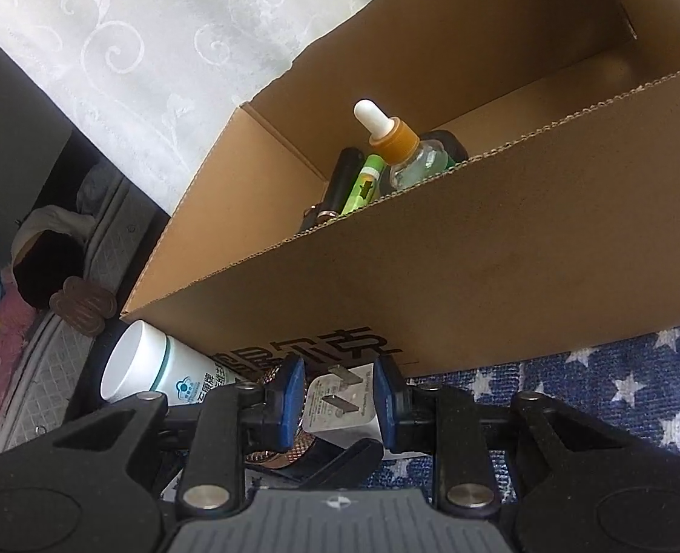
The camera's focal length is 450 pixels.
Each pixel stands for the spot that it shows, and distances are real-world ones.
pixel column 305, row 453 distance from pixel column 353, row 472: 2 inches.
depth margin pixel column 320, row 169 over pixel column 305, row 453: 8 inches.
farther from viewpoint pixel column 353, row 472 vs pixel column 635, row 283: Pixel column 353, row 472.
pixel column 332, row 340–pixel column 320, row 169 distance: 10 inches.
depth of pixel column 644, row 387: 5 inches.
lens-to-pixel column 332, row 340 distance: 8 inches.
